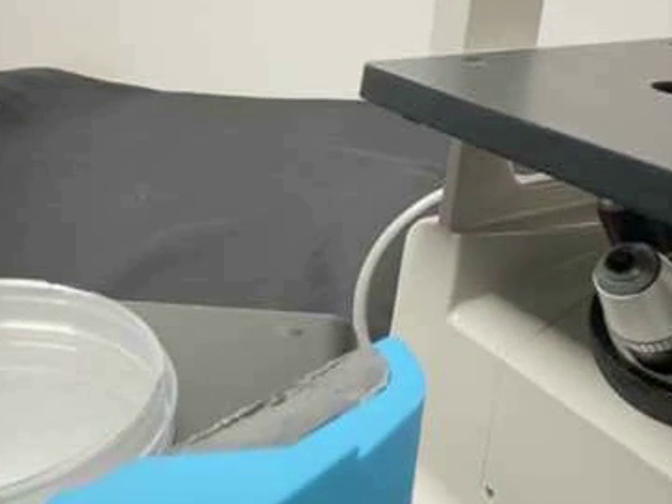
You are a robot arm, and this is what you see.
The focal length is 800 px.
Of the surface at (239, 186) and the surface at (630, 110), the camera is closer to the surface at (630, 110).
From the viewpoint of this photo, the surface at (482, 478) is 0.294 metres away.
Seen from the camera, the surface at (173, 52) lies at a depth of 1.014 metres.
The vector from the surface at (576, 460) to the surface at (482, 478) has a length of 0.047 metres.
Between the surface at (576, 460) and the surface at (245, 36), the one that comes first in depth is the surface at (576, 460).
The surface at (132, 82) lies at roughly 1.031 metres from the camera.
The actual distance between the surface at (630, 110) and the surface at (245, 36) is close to 0.835 metres.
